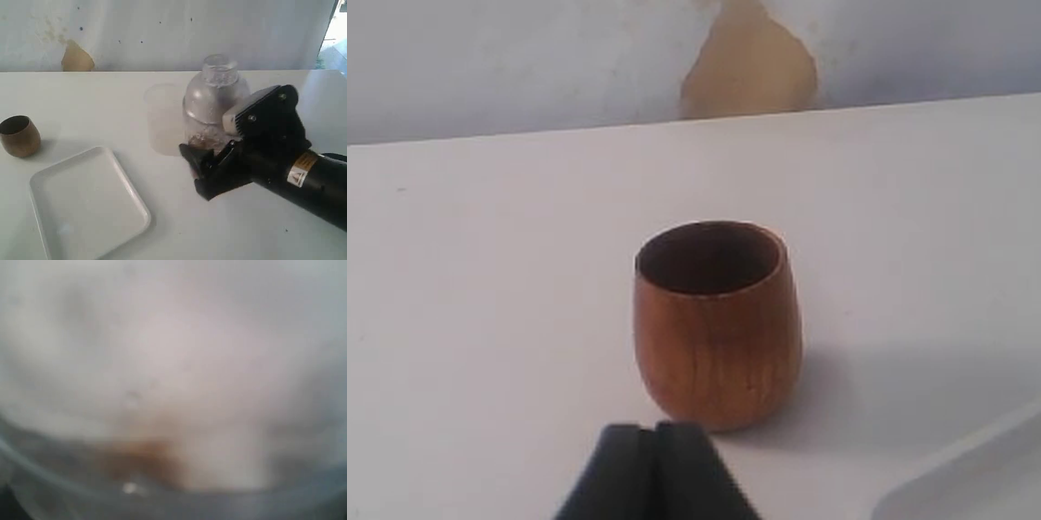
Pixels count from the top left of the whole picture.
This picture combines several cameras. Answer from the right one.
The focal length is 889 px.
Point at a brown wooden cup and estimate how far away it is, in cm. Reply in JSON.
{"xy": [717, 319], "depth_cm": 35.9}
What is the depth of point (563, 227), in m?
0.591
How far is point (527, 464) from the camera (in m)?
0.398
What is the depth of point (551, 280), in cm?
53.5
